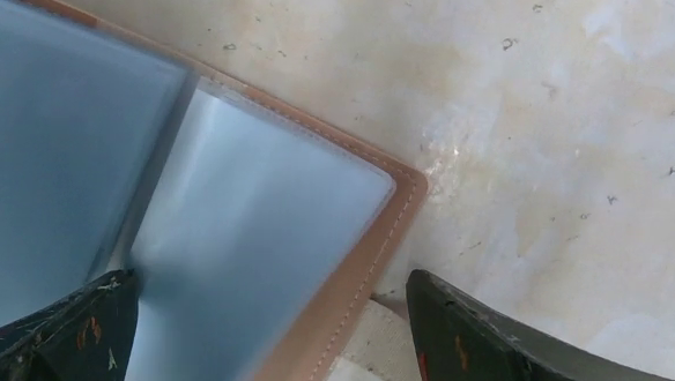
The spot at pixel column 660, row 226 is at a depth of 15.7 cm.
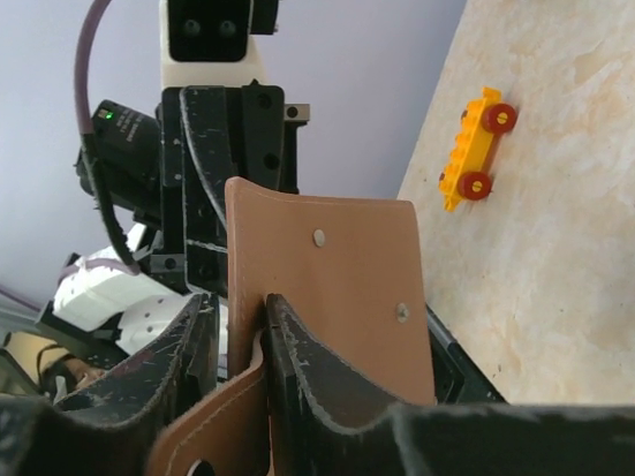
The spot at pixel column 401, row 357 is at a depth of 18.6 cm.
